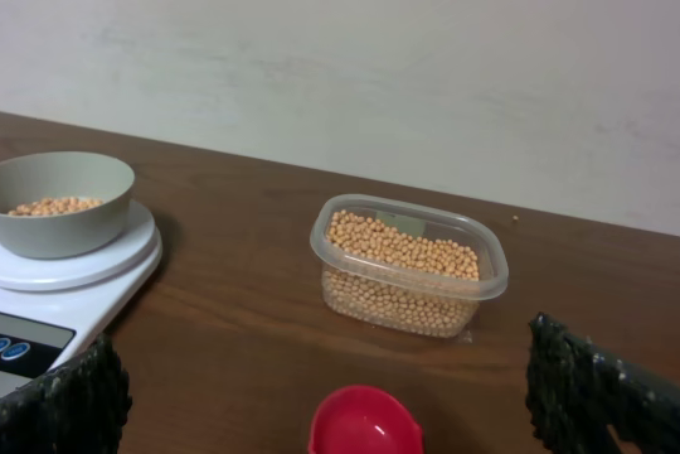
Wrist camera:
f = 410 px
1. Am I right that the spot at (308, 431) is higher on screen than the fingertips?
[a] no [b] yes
[a] no
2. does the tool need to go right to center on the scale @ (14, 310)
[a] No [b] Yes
[a] No
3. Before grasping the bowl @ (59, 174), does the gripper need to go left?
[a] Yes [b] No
[a] Yes
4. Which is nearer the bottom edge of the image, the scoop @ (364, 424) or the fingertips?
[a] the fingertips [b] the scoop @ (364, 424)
[b] the scoop @ (364, 424)
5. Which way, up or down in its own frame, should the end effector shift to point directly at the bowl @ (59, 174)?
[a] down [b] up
[a] down
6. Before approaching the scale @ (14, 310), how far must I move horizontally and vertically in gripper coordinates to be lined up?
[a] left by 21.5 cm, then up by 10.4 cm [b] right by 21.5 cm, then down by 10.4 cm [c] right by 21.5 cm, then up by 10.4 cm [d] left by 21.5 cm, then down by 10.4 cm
[d] left by 21.5 cm, then down by 10.4 cm
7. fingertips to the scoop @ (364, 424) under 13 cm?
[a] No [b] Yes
[a] No
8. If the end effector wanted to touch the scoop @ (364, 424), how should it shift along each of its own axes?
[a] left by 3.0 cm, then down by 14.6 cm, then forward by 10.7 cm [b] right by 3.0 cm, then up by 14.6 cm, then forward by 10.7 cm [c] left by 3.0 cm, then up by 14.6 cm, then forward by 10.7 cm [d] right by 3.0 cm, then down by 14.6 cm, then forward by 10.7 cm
[d] right by 3.0 cm, then down by 14.6 cm, then forward by 10.7 cm
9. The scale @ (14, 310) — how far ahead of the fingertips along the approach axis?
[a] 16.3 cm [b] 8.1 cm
[a] 16.3 cm
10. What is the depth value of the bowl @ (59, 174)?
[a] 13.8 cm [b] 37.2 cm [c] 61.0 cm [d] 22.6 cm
[b] 37.2 cm
